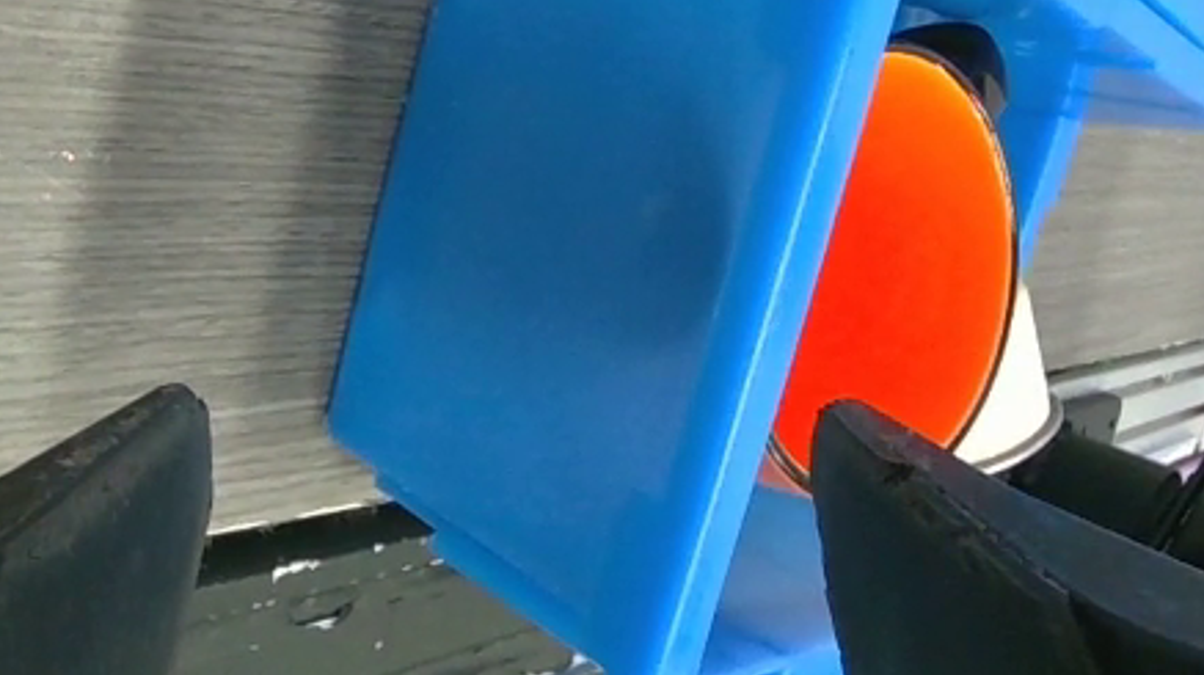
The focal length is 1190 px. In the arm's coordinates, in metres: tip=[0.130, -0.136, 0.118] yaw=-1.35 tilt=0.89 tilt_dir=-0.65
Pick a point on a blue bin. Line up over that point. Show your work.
Blue bin: pixel (563, 320)
Spot straight below the gripper: (107, 224)
Offset right in the image ≈ 0.053 m
Offset up in the image ≈ -0.014 m
Image right, in the arm's axes = (cos(yaw), sin(yaw)) = (cos(-1.35), sin(-1.35)) = (0.219, -0.976)
Image up, in the arm's axes = (-sin(yaw), cos(yaw)) = (0.976, 0.219)
Move = offset right × image right + offset up × image up = 0.053 × (0.219, -0.976) + (-0.014) × (0.976, 0.219) = (-0.002, -0.055) m
Goal = tip + move = (0.130, -0.136) + (-0.002, -0.055) = (0.128, -0.191) m
Distance to move = √((-0.002)² + (-0.055)²) = 0.055 m
Lined up before the move (within 0.02 m)? 0.055 ≥ 0.02, so no
